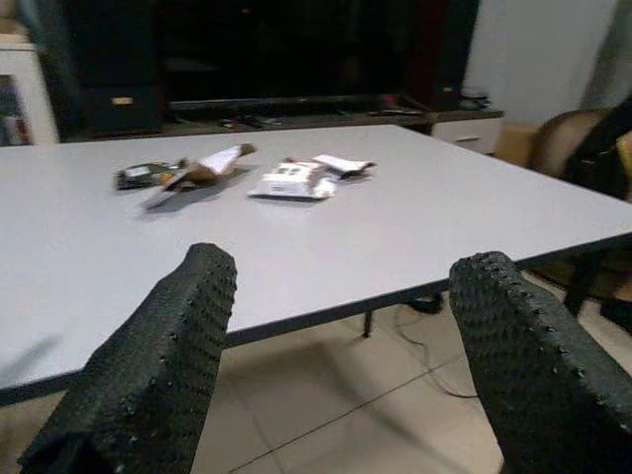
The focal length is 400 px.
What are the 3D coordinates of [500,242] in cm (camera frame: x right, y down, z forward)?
(21.0, 1.1, 45.8)

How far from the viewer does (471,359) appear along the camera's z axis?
92mm

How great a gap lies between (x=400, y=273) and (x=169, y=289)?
0.336 metres

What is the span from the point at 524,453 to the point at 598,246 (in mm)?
555

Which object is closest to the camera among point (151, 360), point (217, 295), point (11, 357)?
point (151, 360)

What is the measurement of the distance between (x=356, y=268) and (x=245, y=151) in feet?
1.113

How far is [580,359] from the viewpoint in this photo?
0.061m

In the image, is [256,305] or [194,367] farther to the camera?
[256,305]

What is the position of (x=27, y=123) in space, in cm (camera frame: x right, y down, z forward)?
(-81.4, -30.5, 110.6)

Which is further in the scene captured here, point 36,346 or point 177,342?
point 36,346

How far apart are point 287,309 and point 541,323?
0.276 meters

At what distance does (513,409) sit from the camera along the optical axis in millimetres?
73

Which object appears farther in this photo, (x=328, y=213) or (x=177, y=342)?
(x=328, y=213)

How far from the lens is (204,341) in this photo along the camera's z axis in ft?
0.253

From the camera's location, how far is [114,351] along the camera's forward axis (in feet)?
0.204

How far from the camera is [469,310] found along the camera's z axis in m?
0.094

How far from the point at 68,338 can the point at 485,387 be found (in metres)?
0.305

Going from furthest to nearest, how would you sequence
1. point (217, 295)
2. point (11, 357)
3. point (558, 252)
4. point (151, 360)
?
point (558, 252) > point (11, 357) > point (217, 295) > point (151, 360)

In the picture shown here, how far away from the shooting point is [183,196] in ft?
1.810

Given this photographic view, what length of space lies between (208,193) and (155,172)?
9.4 cm

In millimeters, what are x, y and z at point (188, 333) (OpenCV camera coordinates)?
(-23, 17, 69)

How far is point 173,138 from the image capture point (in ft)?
2.868

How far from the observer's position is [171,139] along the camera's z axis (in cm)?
86.5
